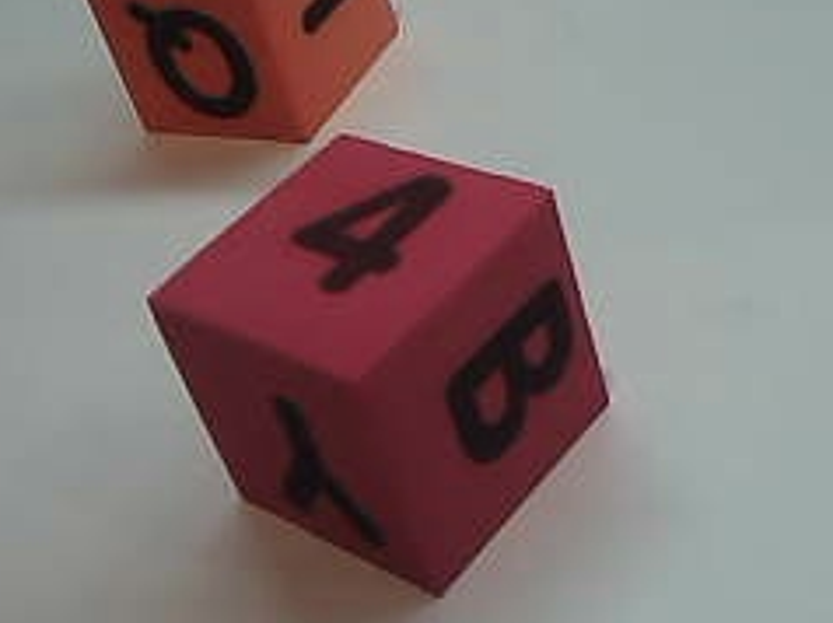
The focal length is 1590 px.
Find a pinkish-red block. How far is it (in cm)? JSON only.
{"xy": [379, 341], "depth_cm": 24.3}
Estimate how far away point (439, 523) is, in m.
0.260
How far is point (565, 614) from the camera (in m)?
0.257
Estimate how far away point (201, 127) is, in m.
0.400
